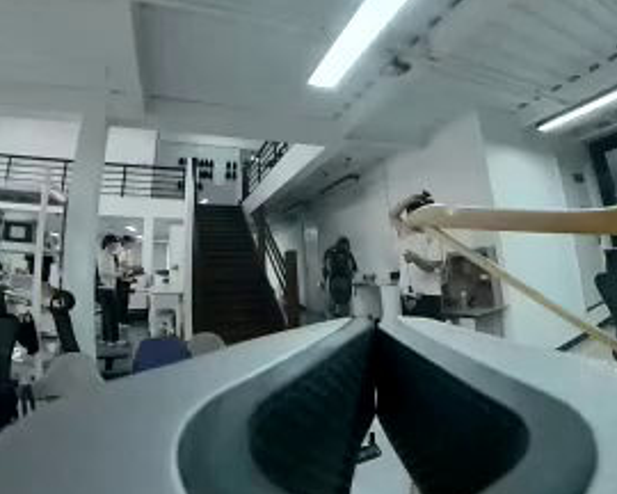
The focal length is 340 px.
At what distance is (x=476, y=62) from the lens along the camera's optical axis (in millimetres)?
2396

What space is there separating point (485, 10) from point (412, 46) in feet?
2.242

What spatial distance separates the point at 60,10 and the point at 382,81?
250.2 centimetres

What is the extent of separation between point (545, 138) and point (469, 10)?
2.810 metres

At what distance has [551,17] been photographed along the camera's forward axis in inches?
67.77

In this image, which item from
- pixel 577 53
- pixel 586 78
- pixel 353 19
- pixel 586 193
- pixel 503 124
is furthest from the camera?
pixel 586 193

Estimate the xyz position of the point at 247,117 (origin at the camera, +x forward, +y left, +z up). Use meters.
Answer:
(3.271, 0.633, 1.257)

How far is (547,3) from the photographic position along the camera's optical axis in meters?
1.589

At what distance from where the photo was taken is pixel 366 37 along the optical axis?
155.6cm

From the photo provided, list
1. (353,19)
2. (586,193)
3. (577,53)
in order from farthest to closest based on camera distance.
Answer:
(586,193), (577,53), (353,19)

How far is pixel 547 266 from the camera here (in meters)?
3.285

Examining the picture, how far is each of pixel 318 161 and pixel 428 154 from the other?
53.99 inches

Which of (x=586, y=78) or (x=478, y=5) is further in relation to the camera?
(x=586, y=78)

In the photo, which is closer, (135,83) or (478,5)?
(478,5)

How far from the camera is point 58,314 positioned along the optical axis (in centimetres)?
228.8

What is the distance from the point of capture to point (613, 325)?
347.7 centimetres

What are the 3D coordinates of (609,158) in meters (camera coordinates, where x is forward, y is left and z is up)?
(3.770, -4.345, 1.040)

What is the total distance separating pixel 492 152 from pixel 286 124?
2204 millimetres

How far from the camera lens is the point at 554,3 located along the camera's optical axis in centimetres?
157.5

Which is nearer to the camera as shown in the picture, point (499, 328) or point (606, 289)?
point (606, 289)

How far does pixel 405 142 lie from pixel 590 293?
307.9 cm

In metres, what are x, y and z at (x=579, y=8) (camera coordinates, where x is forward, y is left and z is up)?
(1.572, -1.915, 1.602)

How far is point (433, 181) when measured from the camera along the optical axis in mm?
3881
